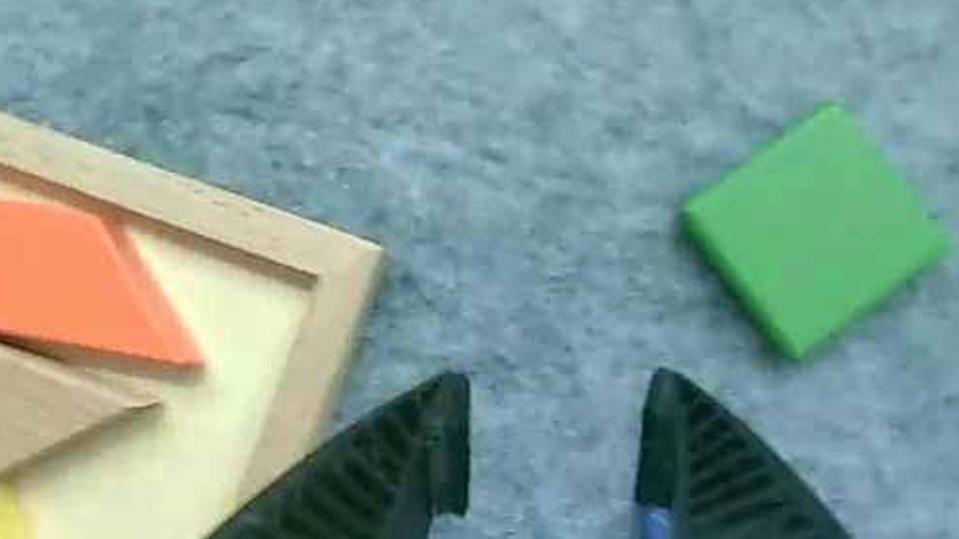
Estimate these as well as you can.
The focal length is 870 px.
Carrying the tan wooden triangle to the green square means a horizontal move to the right in the frame.
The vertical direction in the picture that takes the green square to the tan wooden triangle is down.
